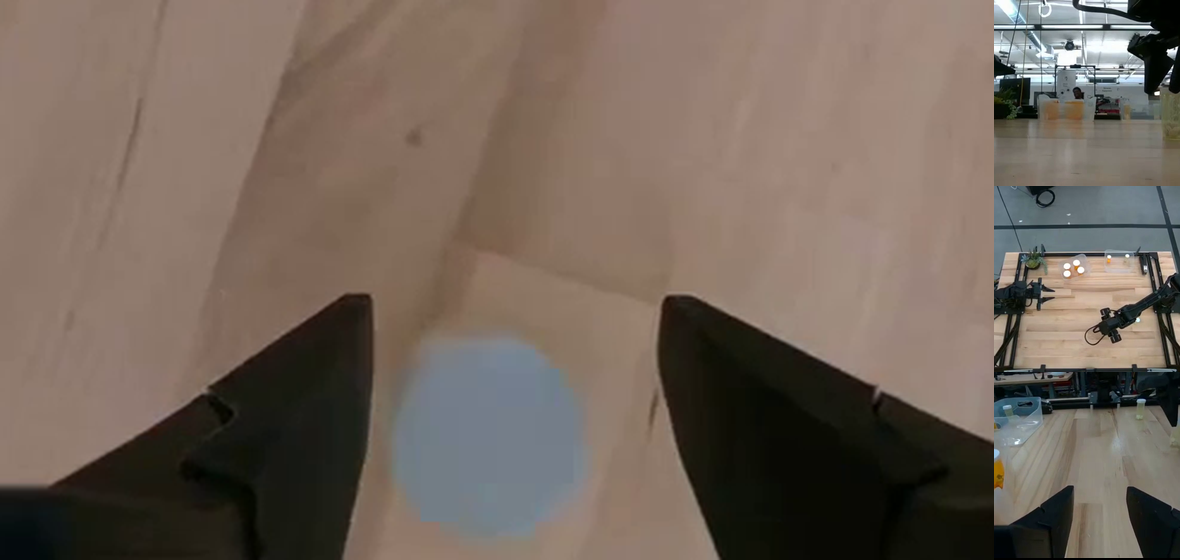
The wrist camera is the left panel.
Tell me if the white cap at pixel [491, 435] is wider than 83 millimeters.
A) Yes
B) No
B) No
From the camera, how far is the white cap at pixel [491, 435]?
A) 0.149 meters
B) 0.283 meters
A) 0.149 meters
